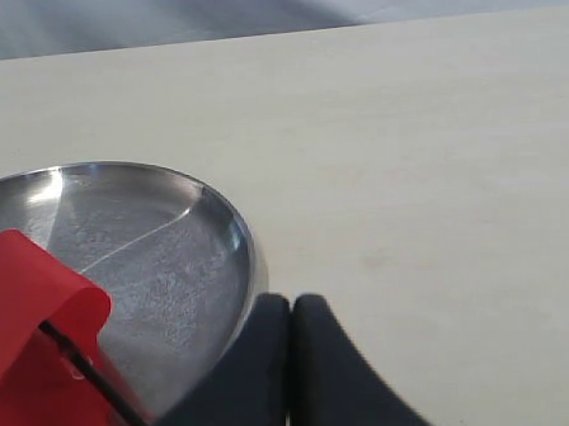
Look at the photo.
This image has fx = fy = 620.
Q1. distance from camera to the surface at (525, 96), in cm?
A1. Maybe 48.2 centimetres.

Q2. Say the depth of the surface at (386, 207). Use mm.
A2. That's 392 millimetres.

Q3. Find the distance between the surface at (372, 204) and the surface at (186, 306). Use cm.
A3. ~13.6 centimetres

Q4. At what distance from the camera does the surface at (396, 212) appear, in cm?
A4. Roughly 38.8 centimetres.

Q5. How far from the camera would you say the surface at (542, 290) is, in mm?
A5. The depth is 327 millimetres.

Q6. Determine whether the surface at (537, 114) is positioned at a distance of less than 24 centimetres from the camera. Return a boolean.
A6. false

